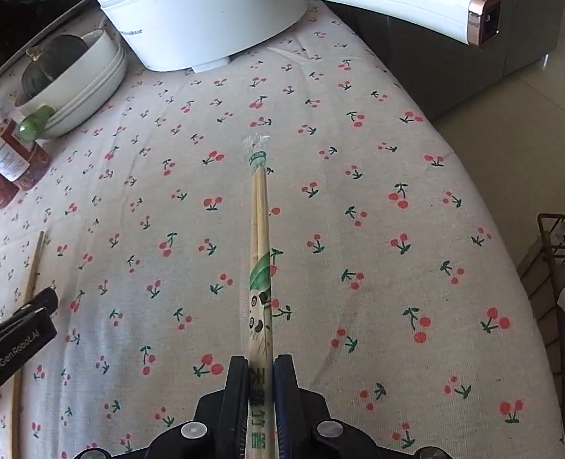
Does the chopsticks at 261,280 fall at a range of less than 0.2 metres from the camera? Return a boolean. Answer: true
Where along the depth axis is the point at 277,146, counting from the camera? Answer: about 0.234 metres
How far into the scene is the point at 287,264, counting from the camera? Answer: about 0.182 metres
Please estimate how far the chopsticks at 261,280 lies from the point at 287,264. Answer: about 0.044 metres
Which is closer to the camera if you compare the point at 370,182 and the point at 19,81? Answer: the point at 370,182
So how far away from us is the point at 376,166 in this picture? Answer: about 0.203 metres
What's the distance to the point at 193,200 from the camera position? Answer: about 0.227 metres
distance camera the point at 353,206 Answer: about 0.191 metres
